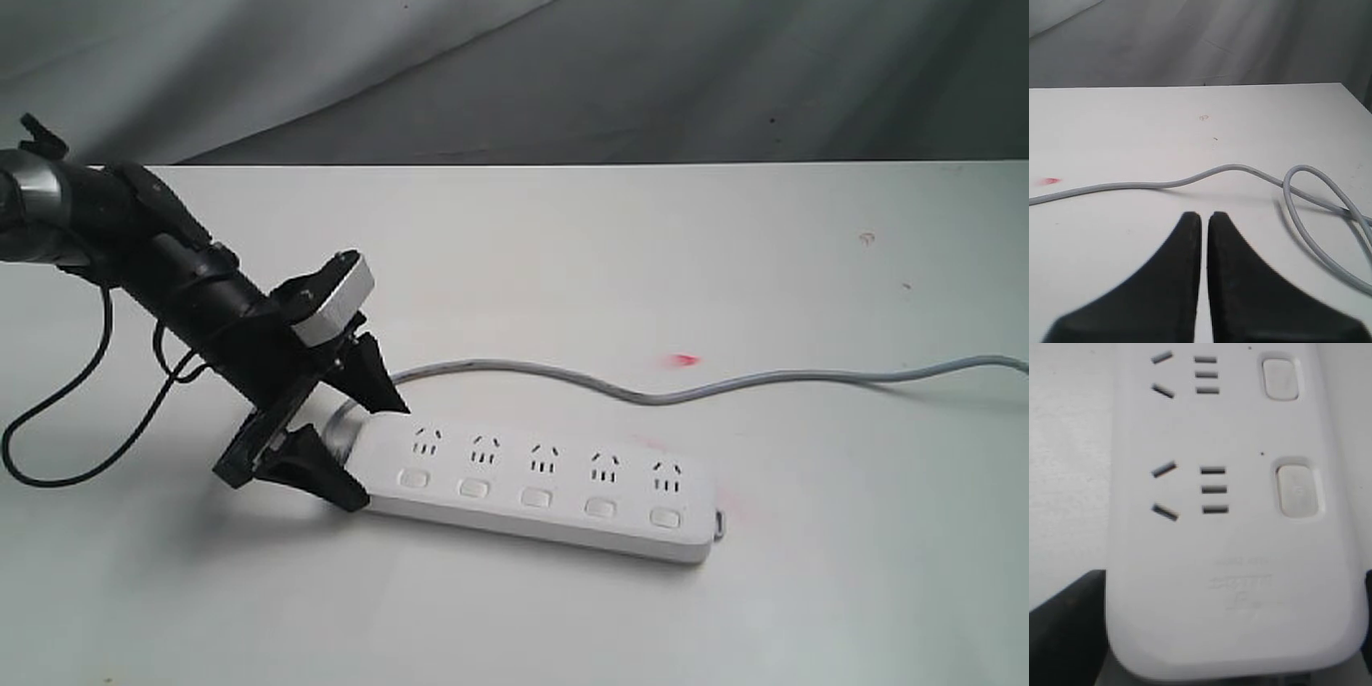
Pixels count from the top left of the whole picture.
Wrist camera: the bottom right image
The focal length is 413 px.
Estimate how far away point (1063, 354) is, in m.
0.166
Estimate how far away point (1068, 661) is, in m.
0.094
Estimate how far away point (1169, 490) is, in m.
0.122
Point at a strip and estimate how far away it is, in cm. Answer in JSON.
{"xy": [1229, 533], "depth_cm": 11.9}
